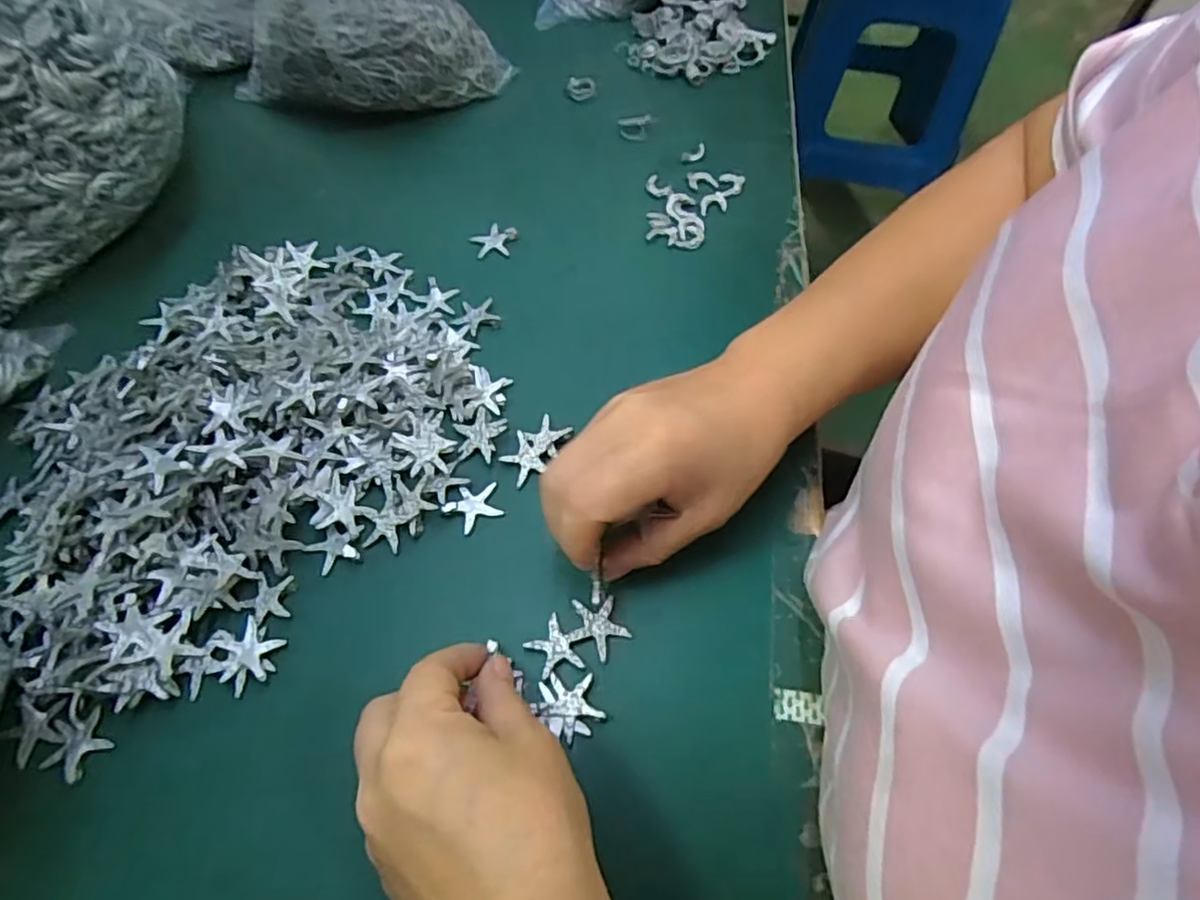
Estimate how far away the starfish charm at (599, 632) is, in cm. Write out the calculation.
Opposite edges: (606, 596), (606, 662)
Physical size ≈ 3.0 cm
Size in the image = 662 - 596 = 66 px
Focal length ≈ 650 px
Distance from the camera = focal length * physical size / size in the image = 650 * 3.0 / 66 = 29.5 cm
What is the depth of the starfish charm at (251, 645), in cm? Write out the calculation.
Opposite edges: (206, 644), (285, 644)
Physical size ≈ 3.6 cm
Size in the image = 285 - 206 = 79 px
Distance from the camera = focal length * physical size / size in the image = 650 * 3.6 / 79 = 29.6 cm
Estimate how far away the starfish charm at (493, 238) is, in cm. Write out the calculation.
Opposite edges: (469, 238), (517, 237)
Physical size ≈ 3.1 cm
Size in the image = sqrt((517 - 469)^2 + (238 - 237)^2) = 48 px
Distance from the camera = focal length * physical size / size in the image = 650 * 3.1 / 48 = 42.0 cm
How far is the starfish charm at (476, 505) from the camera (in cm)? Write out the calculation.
Opposite edges: (442, 513), (496, 483)
Physical size ≈ 3.1 cm
Size in the image = sqrt((496 - 442)^2 + (513 - 483)^2) = 62 px
Distance from the camera = focal length * physical size / size in the image = 650 * 3.1 / 62 = 32.5 cm
